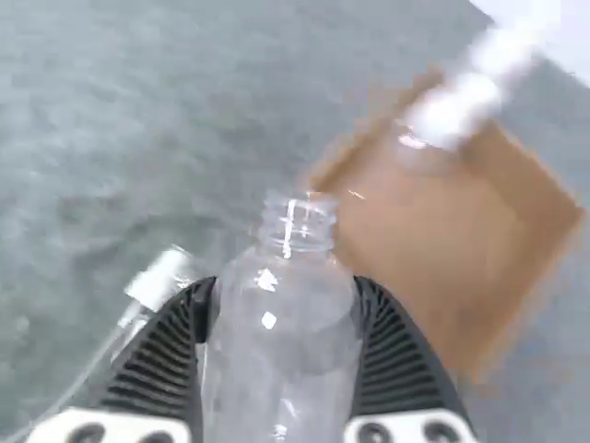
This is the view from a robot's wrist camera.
Q1. The point at (270, 128) and the cardboard box near (461, 250): distance?
A1. Roughly 17.8 cm

Q2. How much further from the lens than the point at (100, 419) is the point at (336, 105)?
A2. Roughly 26.8 cm

Q3. I'd like the distance from the camera to the cardboard box near (461, 250).
A3. Roughly 33.0 cm

Q4. Guess how far the point at (95, 83) is from the lens.
A4. Roughly 30.2 cm

Q5. Estimate the camera's range to the point at (576, 221).
A5. Roughly 30.7 cm

Q6. From where this photo was taken, how far away is the point at (16, 169)?
A6. Roughly 27.0 cm

Q7. Any idea how far the point at (576, 221) is from the point at (95, 83)?
A7. Roughly 36.5 cm

Q8. How far are the point at (100, 419) and the point at (336, 105) from each other?
A8. Roughly 30.5 cm

